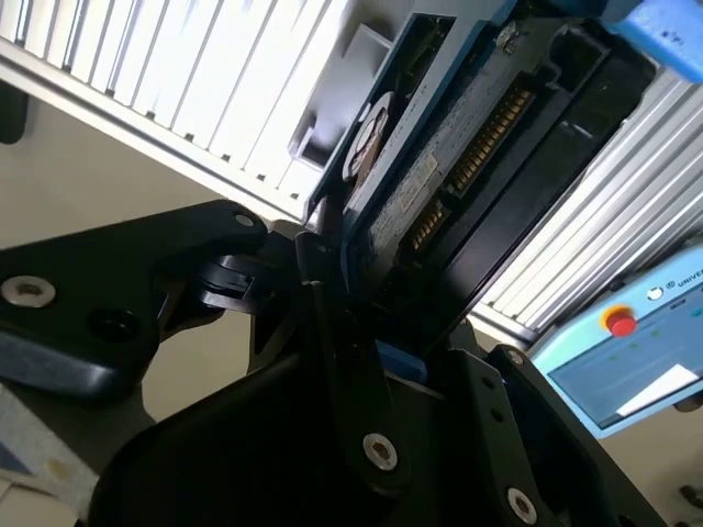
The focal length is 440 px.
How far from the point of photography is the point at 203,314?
103 millimetres

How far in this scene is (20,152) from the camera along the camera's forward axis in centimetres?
130.1

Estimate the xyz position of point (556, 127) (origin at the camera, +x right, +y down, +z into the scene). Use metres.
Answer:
(0.042, -0.027, 0.089)

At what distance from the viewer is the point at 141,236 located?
8.7 cm

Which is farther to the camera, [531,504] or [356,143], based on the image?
[356,143]

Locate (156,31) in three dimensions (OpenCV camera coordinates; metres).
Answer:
(-0.174, -0.207, 0.387)

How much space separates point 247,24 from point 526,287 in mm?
415

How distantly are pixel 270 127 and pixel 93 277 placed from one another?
384mm

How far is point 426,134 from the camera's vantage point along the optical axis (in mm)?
122

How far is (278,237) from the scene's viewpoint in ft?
0.40

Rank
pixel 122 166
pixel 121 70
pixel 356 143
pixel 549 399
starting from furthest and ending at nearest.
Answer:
pixel 122 166 > pixel 121 70 > pixel 356 143 > pixel 549 399

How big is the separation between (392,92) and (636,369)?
56.0 cm

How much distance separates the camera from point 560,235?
0.49 m

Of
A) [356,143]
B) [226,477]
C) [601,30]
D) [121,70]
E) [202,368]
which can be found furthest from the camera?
[202,368]

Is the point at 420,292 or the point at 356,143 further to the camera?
the point at 356,143

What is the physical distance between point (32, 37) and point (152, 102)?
11.2 centimetres

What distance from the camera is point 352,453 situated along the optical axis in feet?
0.21

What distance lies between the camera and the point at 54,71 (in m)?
0.41

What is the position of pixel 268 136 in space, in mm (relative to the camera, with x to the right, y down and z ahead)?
(-81, -125, 436)

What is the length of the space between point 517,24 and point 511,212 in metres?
0.04

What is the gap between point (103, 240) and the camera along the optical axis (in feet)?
0.27

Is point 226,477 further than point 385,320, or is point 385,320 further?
point 385,320

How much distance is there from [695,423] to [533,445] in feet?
7.71
